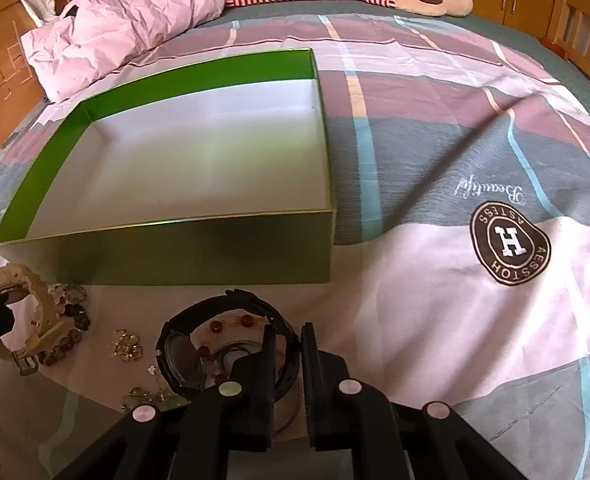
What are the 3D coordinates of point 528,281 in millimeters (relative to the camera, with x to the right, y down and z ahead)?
(176, 27, 160)

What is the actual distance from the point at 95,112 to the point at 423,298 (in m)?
0.39

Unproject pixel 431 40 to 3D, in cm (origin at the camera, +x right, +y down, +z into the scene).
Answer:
(29.1, -43.3, 45.0)

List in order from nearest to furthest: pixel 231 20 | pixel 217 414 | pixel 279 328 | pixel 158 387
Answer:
pixel 217 414, pixel 279 328, pixel 158 387, pixel 231 20

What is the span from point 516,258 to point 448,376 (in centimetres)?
11.6

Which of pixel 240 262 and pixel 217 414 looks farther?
pixel 240 262

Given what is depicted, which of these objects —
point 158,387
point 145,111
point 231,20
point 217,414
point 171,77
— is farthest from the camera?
point 231,20

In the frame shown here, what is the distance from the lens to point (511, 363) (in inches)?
5.38

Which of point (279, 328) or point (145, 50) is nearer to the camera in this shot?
point (279, 328)

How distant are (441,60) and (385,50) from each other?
10.1cm

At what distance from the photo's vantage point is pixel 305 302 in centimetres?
17.6

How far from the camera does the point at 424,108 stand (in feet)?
0.94

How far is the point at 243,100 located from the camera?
27.7cm

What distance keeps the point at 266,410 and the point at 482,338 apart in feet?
0.52

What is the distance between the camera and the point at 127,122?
28.2 cm

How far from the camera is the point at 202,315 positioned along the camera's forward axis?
0.13m

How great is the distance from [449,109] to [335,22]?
1.305ft

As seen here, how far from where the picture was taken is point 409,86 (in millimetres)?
317

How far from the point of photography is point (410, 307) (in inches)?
6.66

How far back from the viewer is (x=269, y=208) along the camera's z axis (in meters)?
0.22

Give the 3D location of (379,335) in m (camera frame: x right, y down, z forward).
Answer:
(0.052, 0.057, 0.161)

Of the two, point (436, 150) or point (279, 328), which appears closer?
point (279, 328)

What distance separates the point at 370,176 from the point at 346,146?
0.04 m
